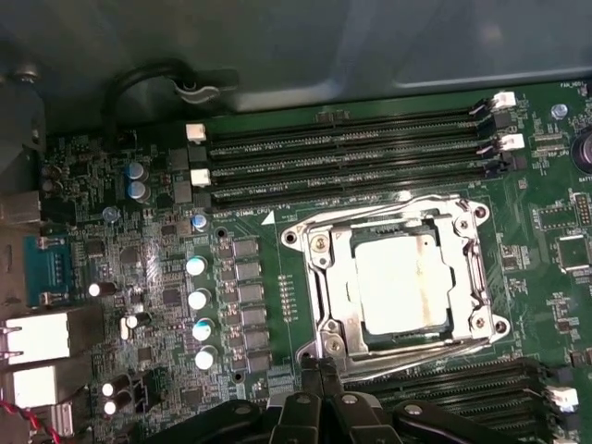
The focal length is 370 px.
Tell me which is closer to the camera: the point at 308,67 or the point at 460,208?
the point at 308,67

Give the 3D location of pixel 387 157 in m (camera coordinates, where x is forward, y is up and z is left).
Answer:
(0.178, 0.033, -0.044)

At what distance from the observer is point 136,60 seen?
0.131 m

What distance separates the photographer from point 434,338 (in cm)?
16.9

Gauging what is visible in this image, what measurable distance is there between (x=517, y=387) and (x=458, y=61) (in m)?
0.151

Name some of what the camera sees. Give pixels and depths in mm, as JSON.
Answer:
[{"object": "cpu cover", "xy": [330, 277], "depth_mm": 167}]

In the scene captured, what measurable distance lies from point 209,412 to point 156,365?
3.05 inches

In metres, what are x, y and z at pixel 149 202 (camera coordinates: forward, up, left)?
(0.172, 0.011, 0.069)

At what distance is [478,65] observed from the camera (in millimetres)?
166

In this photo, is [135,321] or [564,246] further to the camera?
[564,246]

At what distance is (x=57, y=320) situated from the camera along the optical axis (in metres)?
0.137

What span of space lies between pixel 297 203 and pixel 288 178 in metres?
0.013

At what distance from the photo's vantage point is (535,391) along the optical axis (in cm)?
16.5

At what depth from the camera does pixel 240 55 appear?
14.0cm

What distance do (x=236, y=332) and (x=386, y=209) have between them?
3.58 inches

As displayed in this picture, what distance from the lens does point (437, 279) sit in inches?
6.61

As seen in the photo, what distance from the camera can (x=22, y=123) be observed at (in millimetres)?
125

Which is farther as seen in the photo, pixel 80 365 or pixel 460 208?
pixel 460 208
